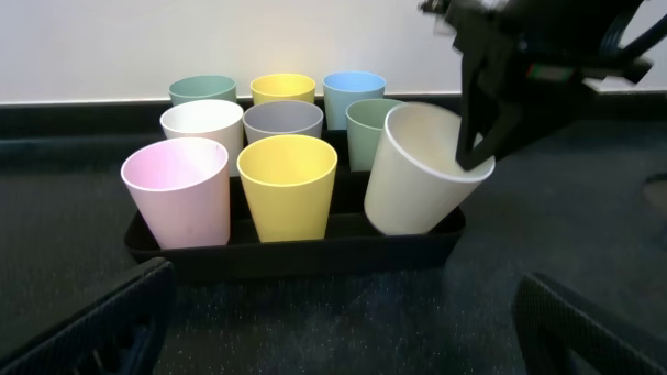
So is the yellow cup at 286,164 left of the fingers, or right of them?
I'm going with left.
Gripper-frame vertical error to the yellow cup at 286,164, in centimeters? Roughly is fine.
Go 5 centimeters down.
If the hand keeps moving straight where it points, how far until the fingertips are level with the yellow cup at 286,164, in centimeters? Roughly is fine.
Around 20 centimeters to go.
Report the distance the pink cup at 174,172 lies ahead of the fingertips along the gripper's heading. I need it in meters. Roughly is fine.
The pink cup at 174,172: 0.18 meters.
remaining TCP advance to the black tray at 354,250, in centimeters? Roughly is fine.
About 15 centimeters, forward only.
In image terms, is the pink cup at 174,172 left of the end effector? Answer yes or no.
Yes.
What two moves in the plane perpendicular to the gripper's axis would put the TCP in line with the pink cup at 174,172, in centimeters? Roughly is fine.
Go 14 centimeters left and 5 centimeters down.
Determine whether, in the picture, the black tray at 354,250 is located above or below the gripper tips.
The black tray at 354,250 appears above the gripper tips in the picture.
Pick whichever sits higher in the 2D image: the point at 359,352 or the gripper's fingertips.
The gripper's fingertips are higher in the 2D image.
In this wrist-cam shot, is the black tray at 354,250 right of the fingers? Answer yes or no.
Yes.
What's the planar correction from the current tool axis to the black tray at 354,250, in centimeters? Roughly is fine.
Shift 1 centimeter right and 9 centimeters down.
